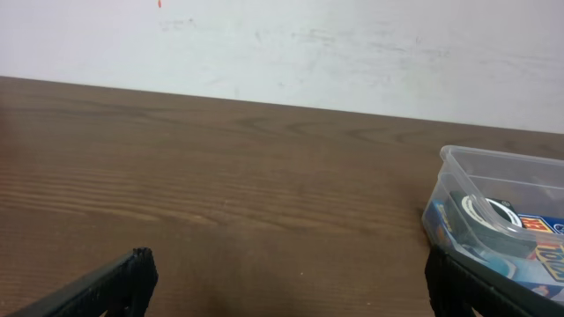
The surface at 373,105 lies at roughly 60.6 cm from the camera.
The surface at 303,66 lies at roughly 56.1 cm from the camera.
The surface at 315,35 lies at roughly 53.1 cm from the camera.
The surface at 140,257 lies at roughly 8.7 cm from the camera.
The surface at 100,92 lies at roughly 55.0 cm from the camera.
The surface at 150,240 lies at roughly 28.6 cm from the camera.
